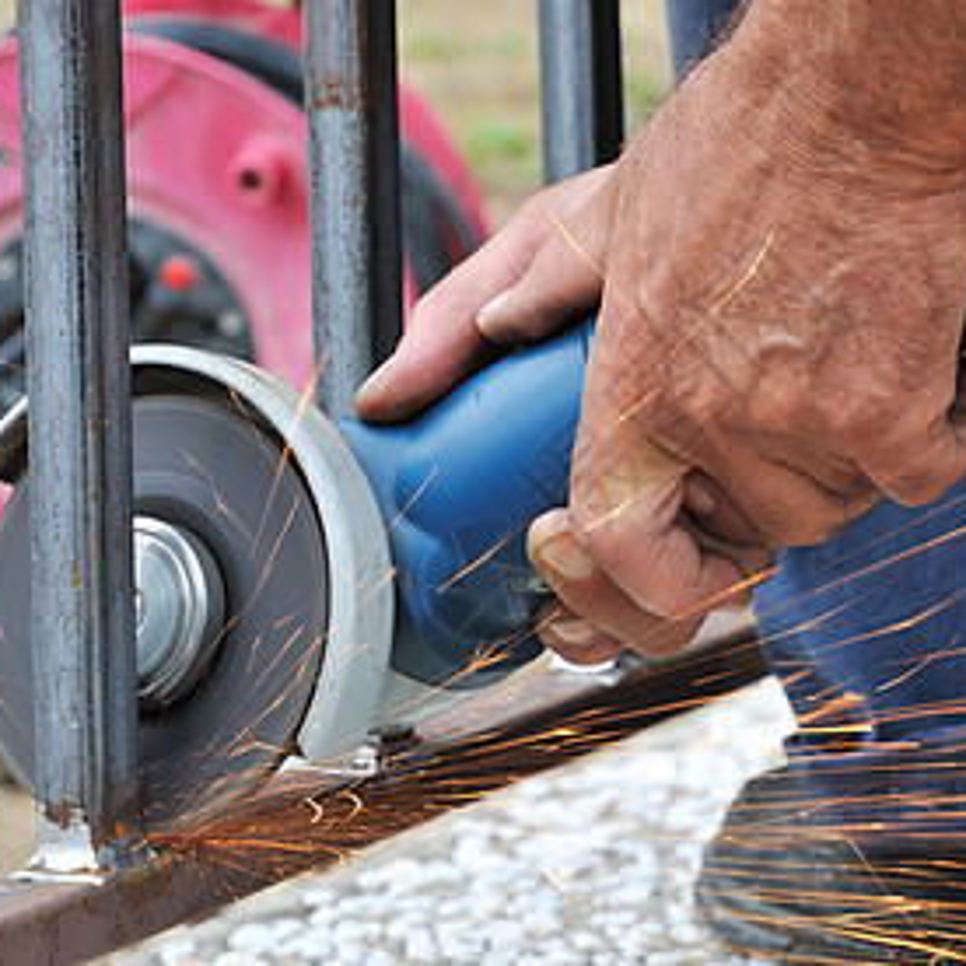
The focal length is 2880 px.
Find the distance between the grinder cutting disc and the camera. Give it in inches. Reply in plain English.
Measured from the camera, the grinder cutting disc is 27.9 inches away.
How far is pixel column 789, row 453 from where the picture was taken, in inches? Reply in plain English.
In camera coordinates, pixel column 789, row 453 has a depth of 27.9 inches.
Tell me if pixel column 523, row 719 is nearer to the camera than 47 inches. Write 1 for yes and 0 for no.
1
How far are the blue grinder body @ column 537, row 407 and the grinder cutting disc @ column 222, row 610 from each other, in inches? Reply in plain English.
A string stretched from the blue grinder body @ column 537, row 407 to the grinder cutting disc @ column 222, row 610 would measure 3.6 inches.
